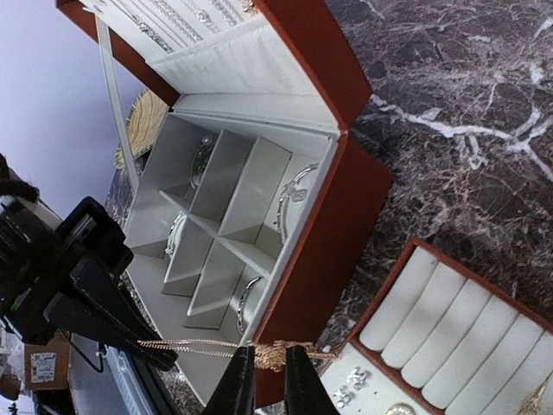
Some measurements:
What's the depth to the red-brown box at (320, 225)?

13.7 cm

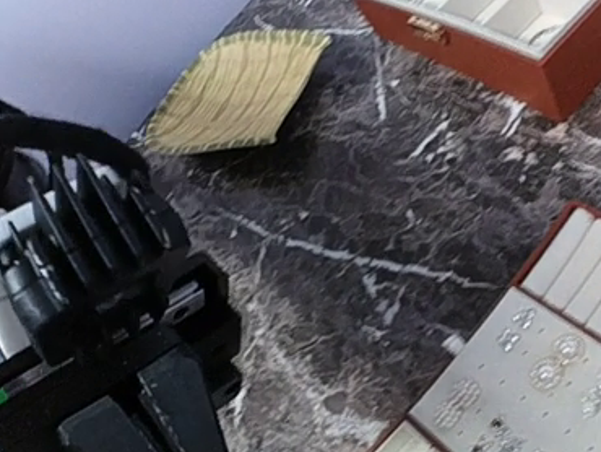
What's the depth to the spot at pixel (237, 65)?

60.0 cm

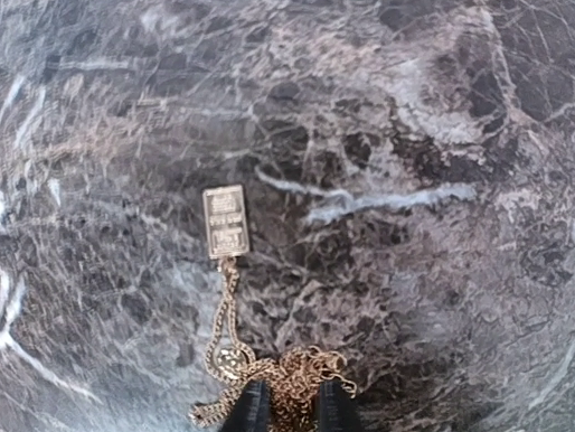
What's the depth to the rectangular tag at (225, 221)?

10.3 cm

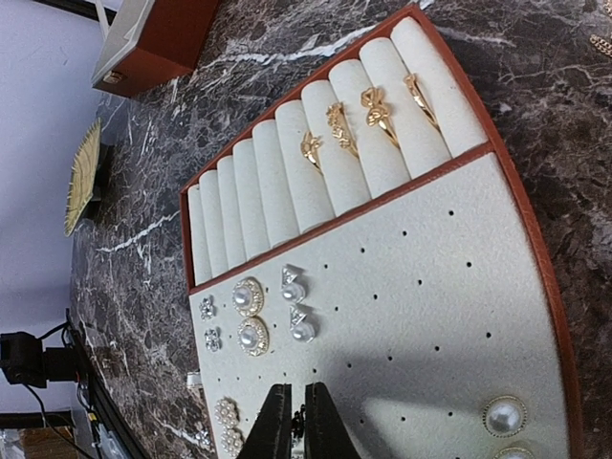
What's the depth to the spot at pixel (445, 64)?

8.5 cm

